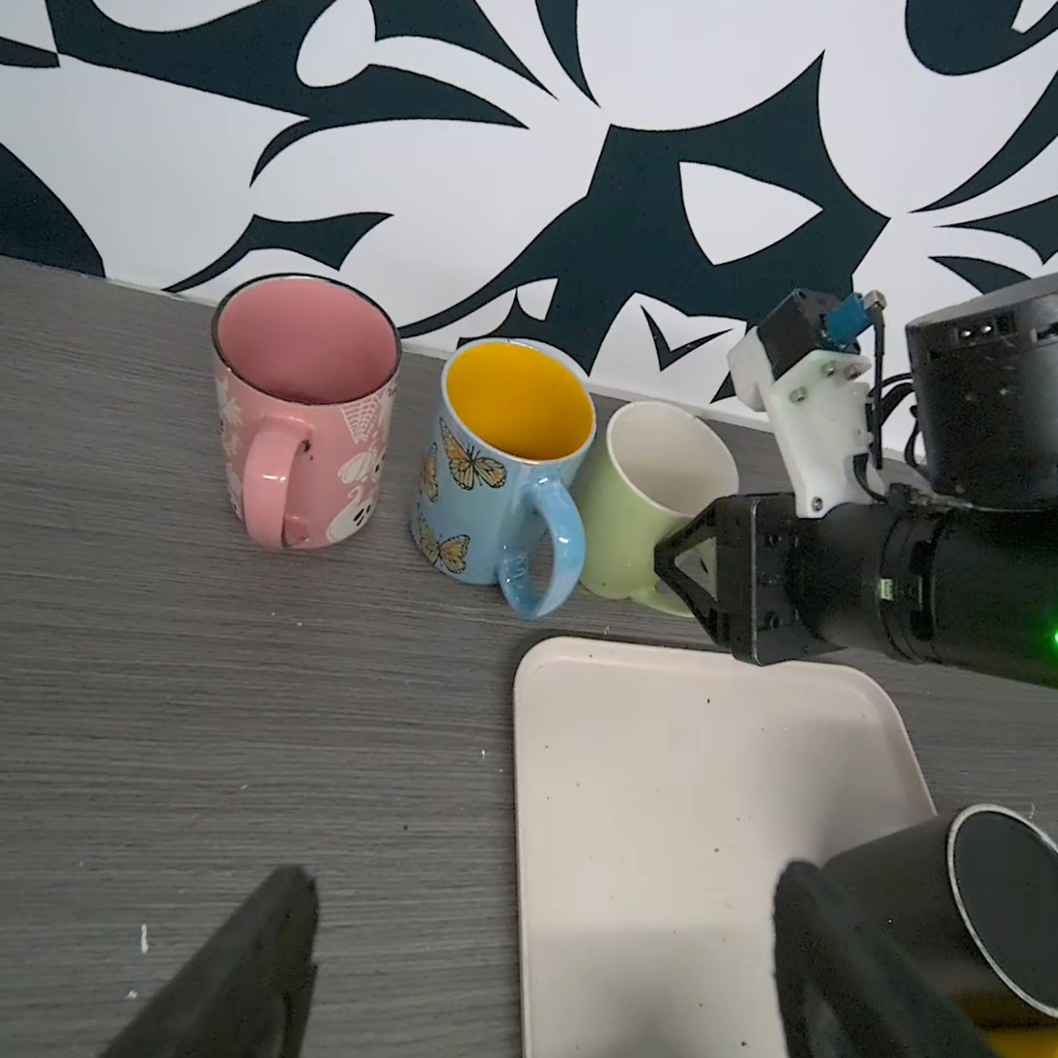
Operator: From the camera's view, to catch the green mug near <659, 469> before it topples sideways into the pink ghost-print mug near <304, 339>, put the support on its left or right side?
Robot: left
Operator: To slide the tray near <698, 766> to the horizontal centre of the photo, which way should it move, left or right?
Robot: left
Operator: A lid slides in horizontally and hides the pink ghost-print mug near <304, 339> only after hiding the green mug near <659, 469>. From which side of the image does it enter: left or right?
Robot: right
Operator: Under the convention that brightness falls off with distance from the lens in a depth image, which object shows up more brightly, the black mug near <981, 900> or the green mug near <659, 469>?
Robot: the black mug
Operator: Which half of the frame is the worse place to drop a tool that must not touch the part of the tray near <698, 766>, right or left?
Robot: right
Operator: Cropping slivers off the image's upper edge, which object is lost sooner, the black mug near <981, 900> or the pink ghost-print mug near <304, 339>?
Robot: the pink ghost-print mug
